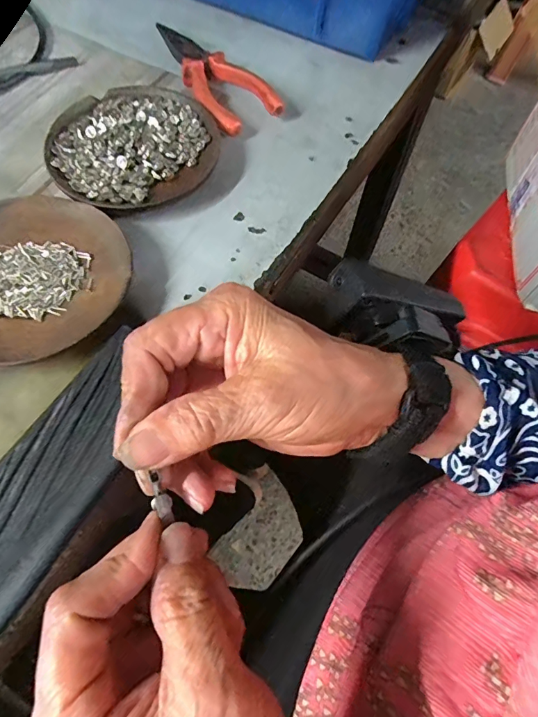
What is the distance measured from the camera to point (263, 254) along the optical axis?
0.910 ft

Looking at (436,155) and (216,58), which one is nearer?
(216,58)

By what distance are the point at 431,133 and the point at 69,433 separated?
1415 mm

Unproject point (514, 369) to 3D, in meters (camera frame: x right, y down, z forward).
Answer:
(0.129, 0.006, 0.229)

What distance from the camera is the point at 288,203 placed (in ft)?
0.971

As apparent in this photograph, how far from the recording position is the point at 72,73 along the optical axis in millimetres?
349

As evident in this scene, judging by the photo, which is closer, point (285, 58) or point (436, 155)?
point (285, 58)

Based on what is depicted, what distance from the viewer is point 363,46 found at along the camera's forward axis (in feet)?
1.191

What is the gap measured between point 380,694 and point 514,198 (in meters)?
0.460

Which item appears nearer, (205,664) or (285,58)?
(205,664)

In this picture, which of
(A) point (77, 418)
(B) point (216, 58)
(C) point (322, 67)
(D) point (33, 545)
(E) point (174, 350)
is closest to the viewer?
(E) point (174, 350)

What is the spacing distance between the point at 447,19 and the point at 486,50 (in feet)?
3.824

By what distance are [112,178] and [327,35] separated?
23.5 cm

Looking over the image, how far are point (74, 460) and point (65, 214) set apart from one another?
0.505 feet

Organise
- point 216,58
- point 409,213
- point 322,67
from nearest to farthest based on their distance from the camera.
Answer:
point 216,58 → point 322,67 → point 409,213

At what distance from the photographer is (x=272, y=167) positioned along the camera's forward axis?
0.312m

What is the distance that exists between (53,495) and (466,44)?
1.597 meters

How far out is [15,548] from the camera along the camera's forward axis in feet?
0.629

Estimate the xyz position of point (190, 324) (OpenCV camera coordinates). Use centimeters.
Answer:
(-3.0, -1.3, 16.7)

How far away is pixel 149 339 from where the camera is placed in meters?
0.164

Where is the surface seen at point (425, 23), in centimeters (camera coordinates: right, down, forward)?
(14.2, -30.4, 39.4)

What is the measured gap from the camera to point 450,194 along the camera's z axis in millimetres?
1252

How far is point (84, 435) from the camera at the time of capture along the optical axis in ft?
0.702
